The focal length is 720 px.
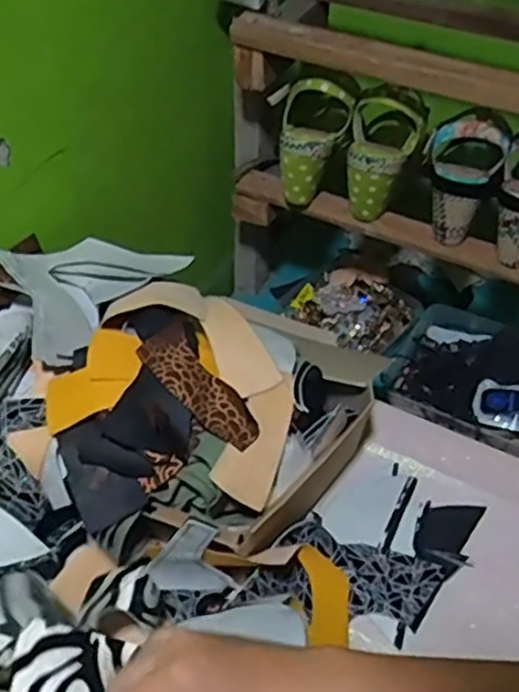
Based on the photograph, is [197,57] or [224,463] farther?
[197,57]

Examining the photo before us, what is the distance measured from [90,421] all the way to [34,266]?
159mm

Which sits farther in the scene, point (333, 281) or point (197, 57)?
point (333, 281)

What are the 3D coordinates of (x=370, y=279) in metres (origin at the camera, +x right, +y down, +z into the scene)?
(0.161, -0.096, 1.032)

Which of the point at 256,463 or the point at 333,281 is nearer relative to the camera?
the point at 256,463

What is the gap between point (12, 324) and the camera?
58.4 centimetres

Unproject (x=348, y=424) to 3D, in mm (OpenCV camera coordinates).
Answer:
(79, 70, 637)

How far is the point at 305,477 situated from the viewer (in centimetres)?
60.4

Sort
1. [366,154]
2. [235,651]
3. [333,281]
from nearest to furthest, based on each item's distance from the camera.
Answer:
[235,651]
[366,154]
[333,281]

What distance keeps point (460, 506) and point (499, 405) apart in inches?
8.45

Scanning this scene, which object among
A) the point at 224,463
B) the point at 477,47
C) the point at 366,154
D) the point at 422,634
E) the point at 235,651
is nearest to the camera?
the point at 235,651

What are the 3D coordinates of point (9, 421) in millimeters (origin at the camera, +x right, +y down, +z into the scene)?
(-206, 62, 592)

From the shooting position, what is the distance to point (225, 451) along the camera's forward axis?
559 mm

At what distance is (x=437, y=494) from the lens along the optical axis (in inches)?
27.99

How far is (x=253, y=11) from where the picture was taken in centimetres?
76.4

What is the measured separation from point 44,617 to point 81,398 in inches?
7.01

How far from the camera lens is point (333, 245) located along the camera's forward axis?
1.21 m

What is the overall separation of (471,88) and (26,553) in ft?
1.88

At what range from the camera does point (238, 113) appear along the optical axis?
91.0 cm

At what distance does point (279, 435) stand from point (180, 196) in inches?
19.48

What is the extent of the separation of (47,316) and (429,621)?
417mm

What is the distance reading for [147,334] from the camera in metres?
0.61

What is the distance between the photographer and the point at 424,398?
0.90 metres
